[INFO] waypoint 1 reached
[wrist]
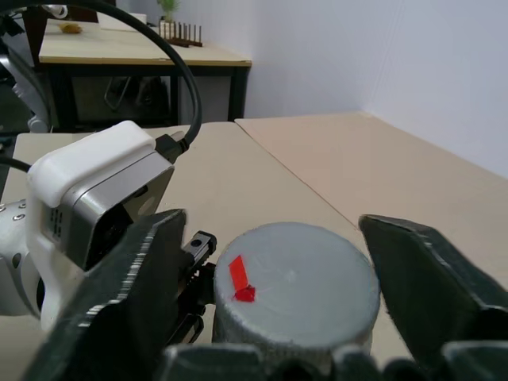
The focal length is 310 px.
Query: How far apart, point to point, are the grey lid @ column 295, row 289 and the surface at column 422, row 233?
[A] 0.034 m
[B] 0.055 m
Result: [A] 0.034 m
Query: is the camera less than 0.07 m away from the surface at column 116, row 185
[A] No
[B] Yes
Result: [A] No
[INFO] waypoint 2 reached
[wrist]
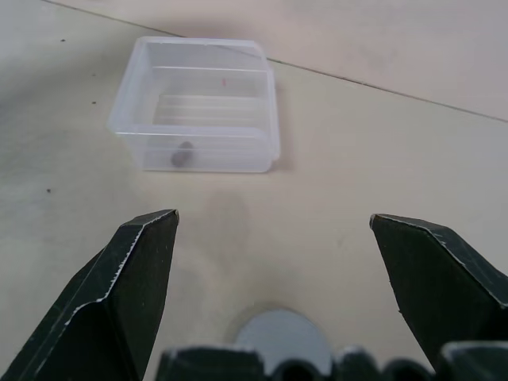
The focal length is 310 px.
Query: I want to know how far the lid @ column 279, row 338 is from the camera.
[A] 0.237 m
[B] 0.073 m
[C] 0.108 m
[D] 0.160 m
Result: [D] 0.160 m
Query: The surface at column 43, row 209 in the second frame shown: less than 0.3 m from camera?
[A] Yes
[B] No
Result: [A] Yes
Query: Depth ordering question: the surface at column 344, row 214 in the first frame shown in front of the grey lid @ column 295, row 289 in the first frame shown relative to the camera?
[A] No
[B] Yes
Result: [A] No
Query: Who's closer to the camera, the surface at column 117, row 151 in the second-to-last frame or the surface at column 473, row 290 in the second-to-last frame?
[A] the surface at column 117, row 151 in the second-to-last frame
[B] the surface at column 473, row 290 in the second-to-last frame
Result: [B] the surface at column 473, row 290 in the second-to-last frame
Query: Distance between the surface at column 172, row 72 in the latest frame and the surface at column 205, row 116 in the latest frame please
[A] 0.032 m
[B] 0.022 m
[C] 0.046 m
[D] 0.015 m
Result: [C] 0.046 m
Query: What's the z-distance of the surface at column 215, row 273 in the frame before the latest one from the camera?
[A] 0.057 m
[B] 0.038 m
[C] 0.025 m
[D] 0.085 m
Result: [D] 0.085 m
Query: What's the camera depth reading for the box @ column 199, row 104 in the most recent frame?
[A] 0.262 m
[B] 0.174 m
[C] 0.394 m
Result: [A] 0.262 m
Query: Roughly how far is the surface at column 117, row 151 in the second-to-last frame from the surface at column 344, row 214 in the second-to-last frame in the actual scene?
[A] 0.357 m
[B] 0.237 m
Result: [A] 0.357 m
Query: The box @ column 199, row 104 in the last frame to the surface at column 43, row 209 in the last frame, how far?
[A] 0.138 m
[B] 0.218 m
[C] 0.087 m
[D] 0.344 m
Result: [A] 0.138 m
